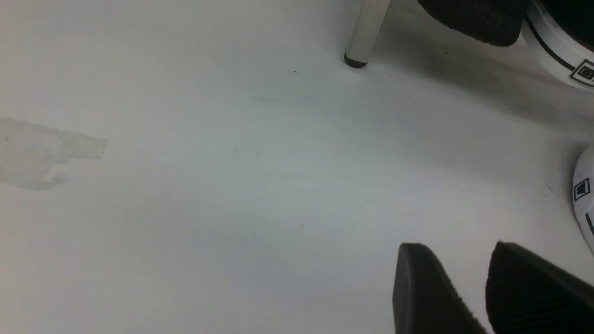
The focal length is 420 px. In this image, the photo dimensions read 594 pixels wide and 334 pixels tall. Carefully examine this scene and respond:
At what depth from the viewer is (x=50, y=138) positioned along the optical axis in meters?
0.25

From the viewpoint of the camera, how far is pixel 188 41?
1.152 feet

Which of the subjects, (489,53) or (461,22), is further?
(489,53)

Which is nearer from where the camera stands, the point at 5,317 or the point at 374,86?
the point at 5,317

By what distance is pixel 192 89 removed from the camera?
0.31m

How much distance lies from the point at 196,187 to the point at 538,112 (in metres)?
0.33

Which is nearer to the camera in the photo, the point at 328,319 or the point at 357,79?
the point at 328,319

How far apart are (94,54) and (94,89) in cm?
4.1

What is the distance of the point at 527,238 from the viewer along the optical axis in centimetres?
29.2

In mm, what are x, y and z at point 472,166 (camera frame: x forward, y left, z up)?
(329, -135, 4)

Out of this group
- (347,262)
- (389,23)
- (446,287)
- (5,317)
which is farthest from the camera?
(389,23)

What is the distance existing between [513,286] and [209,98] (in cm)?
25.3

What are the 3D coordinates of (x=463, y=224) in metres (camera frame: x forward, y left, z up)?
(0.287, -0.112, -0.036)

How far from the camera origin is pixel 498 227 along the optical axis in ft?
0.96

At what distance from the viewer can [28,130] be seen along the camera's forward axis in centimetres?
25.3

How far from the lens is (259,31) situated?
38.6 cm

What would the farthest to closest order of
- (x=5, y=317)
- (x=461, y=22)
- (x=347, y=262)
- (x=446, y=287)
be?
1. (x=461, y=22)
2. (x=347, y=262)
3. (x=5, y=317)
4. (x=446, y=287)

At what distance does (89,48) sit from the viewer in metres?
0.32

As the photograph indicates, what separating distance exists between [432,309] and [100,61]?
0.991 ft

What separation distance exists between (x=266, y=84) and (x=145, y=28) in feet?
0.37

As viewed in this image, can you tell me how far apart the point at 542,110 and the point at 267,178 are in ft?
0.97

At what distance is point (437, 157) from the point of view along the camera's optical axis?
326mm

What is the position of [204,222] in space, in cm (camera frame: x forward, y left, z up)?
(24.0, 5.4, -2.9)
